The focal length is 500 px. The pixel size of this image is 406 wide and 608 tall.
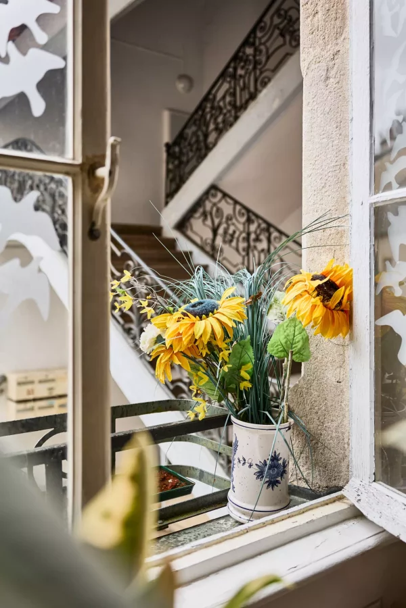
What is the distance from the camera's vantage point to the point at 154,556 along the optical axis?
852 mm

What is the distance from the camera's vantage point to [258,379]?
3.59ft

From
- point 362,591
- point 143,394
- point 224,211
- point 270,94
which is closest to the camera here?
point 362,591

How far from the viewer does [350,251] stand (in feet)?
3.55

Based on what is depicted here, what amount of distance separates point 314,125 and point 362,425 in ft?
2.31

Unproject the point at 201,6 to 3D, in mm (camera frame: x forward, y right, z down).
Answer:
(6824, -14, -4046)

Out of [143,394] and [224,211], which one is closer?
[143,394]

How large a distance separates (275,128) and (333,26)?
4727 mm

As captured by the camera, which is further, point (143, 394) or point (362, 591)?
point (143, 394)

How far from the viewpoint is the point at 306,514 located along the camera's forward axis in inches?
40.9

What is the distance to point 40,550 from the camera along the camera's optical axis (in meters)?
0.23

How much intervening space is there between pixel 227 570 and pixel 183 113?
263 inches

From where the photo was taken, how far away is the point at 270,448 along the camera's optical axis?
1.03 metres

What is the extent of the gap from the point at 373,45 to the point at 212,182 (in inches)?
185

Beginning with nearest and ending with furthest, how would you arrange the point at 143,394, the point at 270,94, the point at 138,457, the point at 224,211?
the point at 138,457 → the point at 143,394 → the point at 270,94 → the point at 224,211

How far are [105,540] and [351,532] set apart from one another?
2.89 feet

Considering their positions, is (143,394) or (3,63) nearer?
(3,63)

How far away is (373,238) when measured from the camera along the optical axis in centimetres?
102

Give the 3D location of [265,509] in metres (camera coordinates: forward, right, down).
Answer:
(1.04, 0.13, 0.43)

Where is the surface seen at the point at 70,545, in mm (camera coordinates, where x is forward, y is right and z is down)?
(244, -64, 117)

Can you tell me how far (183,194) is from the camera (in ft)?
19.5

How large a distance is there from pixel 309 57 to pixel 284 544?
1099 mm

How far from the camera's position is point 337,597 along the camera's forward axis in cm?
97
